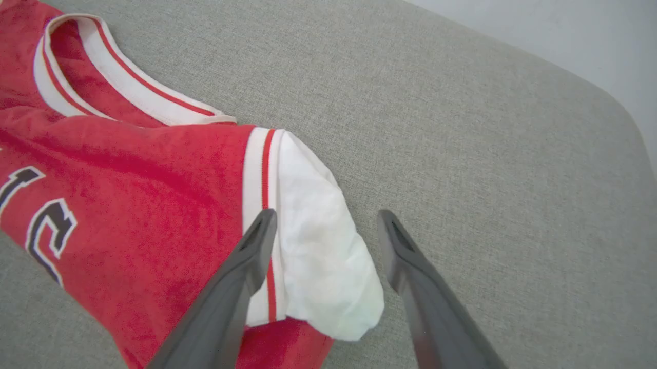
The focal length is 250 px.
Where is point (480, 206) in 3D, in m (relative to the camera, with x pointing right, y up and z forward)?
(0.112, -0.002, 0.188)

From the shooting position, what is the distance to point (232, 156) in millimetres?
138

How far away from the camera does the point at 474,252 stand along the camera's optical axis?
17.5 cm

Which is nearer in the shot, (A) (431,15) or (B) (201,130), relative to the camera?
(B) (201,130)

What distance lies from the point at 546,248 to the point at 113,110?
0.330 metres

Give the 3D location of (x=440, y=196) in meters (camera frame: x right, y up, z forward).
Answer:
(0.081, 0.006, 0.186)

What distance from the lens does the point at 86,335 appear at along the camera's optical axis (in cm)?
14.3

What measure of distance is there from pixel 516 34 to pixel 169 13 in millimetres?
497

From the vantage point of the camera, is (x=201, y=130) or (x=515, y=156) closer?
(x=201, y=130)

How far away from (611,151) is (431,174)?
7.93 inches

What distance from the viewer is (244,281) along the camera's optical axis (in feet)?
0.250

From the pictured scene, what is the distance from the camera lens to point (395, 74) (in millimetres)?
227

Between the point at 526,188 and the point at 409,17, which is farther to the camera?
the point at 409,17

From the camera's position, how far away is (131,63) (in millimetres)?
188

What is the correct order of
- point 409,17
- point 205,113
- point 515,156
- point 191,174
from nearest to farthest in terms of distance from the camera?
point 191,174 → point 205,113 → point 515,156 → point 409,17

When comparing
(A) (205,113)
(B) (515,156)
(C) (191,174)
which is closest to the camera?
(C) (191,174)

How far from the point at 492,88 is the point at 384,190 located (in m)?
0.165

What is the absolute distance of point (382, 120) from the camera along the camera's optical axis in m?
0.203

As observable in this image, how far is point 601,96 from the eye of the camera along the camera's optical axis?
265 millimetres

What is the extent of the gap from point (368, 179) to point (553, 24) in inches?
17.83

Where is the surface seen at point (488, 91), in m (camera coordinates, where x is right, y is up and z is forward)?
(0.150, 0.106, 0.236)

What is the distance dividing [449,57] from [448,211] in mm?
169

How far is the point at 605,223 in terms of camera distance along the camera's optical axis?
0.199 meters
